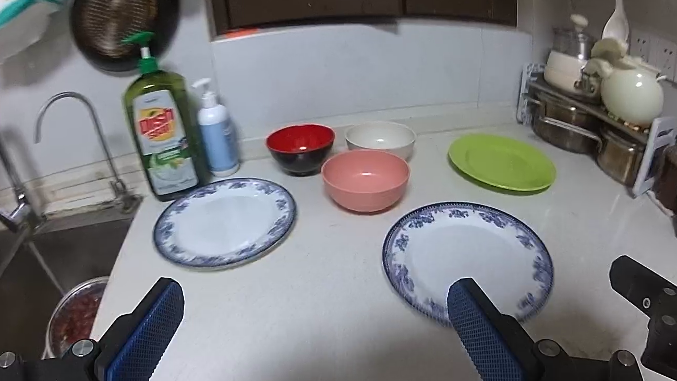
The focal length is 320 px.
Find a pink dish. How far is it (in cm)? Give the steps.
Location: (366, 181)
Edge pixels: (324, 181), (408, 181)
Apparent span = 408 − 324 = 84 px
Real span ≈ 12.1 cm
Depth = focal length × real span / apparent span = 320 × 12.1 / 84 = 46.1 cm
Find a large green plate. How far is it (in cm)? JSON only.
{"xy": [500, 162], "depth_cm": 53.0}
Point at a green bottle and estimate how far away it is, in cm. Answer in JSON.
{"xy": [161, 117], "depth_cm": 44.5}
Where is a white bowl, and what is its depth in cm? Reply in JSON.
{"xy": [387, 137], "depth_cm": 59.1}
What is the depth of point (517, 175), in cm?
48.9
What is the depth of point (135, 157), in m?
0.579
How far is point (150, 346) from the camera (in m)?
0.077
